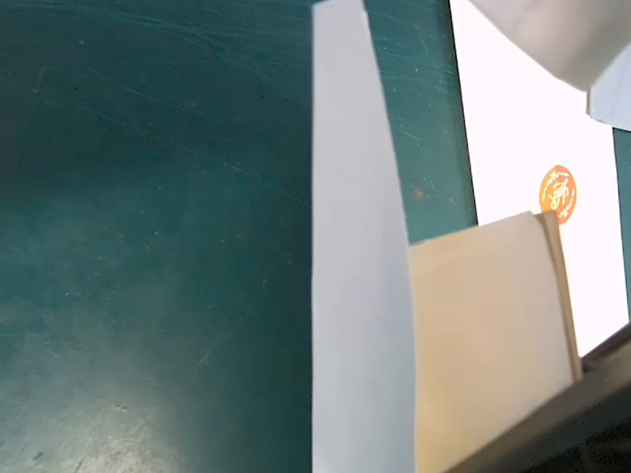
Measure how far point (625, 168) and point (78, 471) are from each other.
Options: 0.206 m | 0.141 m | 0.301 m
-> 0.301 m
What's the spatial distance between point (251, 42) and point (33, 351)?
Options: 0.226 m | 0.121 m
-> 0.121 m
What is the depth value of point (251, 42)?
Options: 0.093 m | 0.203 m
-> 0.203 m
